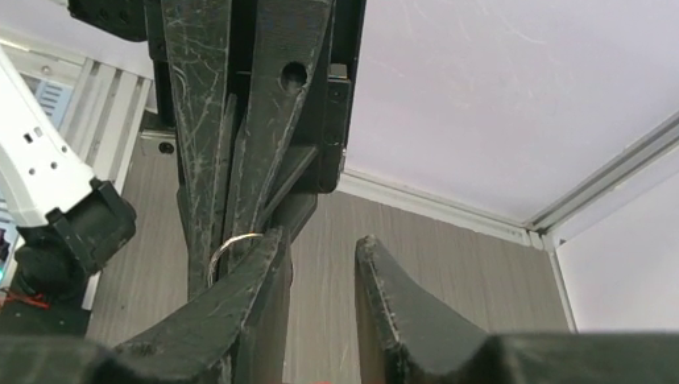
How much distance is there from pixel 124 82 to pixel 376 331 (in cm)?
75.0

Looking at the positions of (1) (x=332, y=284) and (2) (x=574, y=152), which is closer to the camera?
(1) (x=332, y=284)

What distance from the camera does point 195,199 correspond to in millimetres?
162

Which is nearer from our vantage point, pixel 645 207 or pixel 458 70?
pixel 458 70

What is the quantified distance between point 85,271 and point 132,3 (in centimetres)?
29.0

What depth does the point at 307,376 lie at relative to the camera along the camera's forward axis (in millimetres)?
659

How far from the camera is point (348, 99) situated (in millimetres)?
202

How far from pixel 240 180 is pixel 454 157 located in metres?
0.784

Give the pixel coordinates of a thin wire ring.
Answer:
(235, 247)

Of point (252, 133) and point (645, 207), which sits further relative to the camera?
point (645, 207)

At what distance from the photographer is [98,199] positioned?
49.6cm

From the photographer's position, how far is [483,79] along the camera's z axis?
0.785 meters

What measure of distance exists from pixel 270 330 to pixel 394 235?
2.502 ft

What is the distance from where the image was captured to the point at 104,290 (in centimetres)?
60.2

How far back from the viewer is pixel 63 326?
0.557m

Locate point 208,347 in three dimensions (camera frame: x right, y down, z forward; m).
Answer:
(-0.017, 0.020, 0.074)

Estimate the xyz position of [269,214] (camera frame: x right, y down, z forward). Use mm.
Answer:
(-21, 7, 173)

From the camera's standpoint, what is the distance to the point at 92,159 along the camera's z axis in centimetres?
67.4
